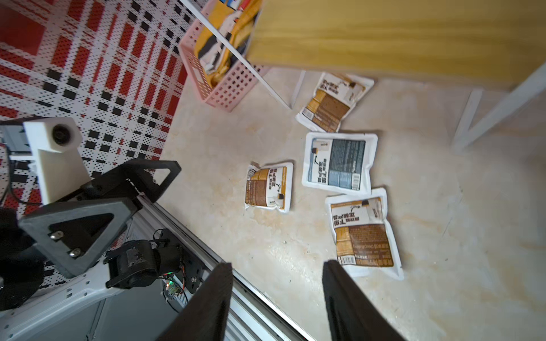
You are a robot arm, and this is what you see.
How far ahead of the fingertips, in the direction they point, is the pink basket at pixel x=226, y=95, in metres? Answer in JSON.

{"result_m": 0.425}

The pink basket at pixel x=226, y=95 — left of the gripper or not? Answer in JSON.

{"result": true}

